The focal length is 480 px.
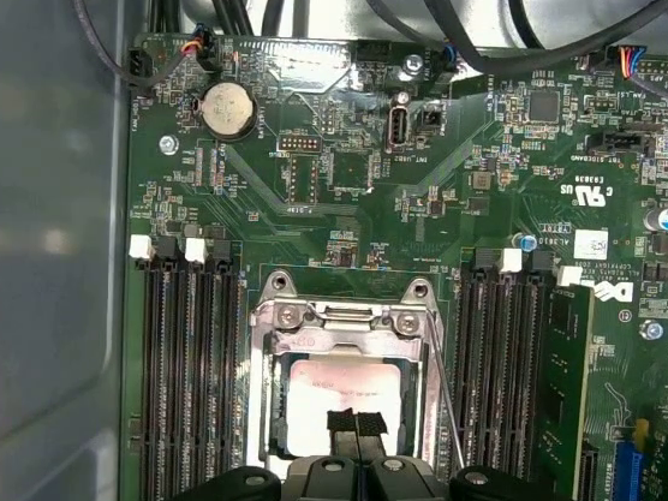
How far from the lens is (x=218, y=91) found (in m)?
0.18

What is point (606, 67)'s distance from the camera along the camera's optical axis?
7.28 inches

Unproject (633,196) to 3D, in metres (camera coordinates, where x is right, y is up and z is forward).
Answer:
(0.120, 0.022, 0.189)

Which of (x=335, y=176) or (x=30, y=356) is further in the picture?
(x=335, y=176)

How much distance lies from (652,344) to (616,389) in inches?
0.92

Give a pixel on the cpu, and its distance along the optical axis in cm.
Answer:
(311,389), 18.6 cm

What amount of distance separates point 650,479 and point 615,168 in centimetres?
12.0

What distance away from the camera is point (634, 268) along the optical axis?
191mm

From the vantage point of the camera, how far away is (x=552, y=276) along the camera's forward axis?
0.18m

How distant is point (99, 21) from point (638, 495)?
27.0 centimetres

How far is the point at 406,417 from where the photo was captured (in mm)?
191

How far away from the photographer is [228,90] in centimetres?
18.2

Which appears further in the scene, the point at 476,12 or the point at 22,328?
the point at 476,12

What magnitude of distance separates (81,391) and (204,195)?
8.5 centimetres

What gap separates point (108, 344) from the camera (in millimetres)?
186

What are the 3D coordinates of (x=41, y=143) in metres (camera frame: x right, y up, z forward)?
(-0.088, 0.032, 0.140)

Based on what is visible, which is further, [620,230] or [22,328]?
[620,230]

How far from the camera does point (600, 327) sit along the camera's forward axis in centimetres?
19.2

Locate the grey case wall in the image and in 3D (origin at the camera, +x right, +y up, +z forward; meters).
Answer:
[29,257], at (-0.089, -0.002, 0.137)
